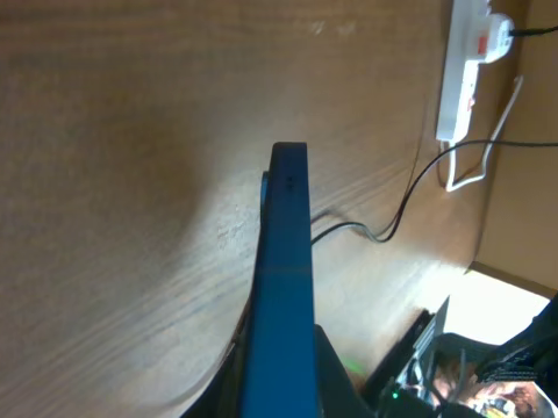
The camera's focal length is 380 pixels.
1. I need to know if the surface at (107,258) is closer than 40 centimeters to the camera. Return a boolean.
True
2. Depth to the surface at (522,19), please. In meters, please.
0.67 meters.
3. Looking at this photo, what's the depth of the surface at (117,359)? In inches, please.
8 inches.
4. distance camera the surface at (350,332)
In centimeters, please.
45 centimeters.
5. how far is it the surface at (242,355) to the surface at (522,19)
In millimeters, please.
841 millimeters.
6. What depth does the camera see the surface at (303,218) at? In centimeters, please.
11 centimeters.
